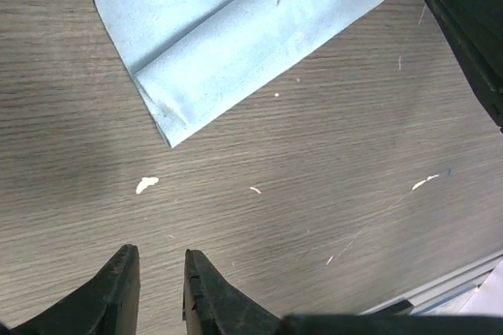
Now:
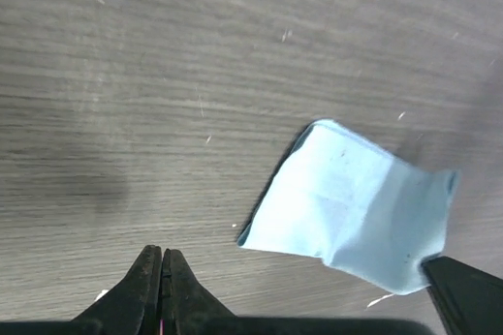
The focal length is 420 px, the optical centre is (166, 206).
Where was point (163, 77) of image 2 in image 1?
out of view
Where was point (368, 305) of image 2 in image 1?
[412, 187]
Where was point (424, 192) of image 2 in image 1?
hidden
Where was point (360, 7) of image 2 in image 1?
out of view
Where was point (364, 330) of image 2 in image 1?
on the gripper
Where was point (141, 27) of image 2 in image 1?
out of view
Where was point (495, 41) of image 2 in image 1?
out of view
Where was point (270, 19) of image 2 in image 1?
out of view
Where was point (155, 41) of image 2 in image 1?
out of view
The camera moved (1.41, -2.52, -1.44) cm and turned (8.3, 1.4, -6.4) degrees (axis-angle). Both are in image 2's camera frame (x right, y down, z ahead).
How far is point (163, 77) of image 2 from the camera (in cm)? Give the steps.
Same point in image 1: out of view, so can't triangulate
Depth by eye ≈ 14.3 cm
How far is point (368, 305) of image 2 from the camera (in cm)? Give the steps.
Same point in image 1: (412, 187)
Lens distortion: small
With the camera's turn undone = (412, 187) rotated by (-8.3, -1.4, 6.4) degrees = (398, 275)
Shift in x = 398 − 368 = 30 px
Pixels from centre = 398 − 166 = 232 px
Depth = (focal length × move right − pixels from centre × move ahead) / shift = (420 × 1.41 − 232 × (-1.44)) / 30 = (592.2 − (-334.08)) / 30 = 926.28 / 30 = 30.9 cm
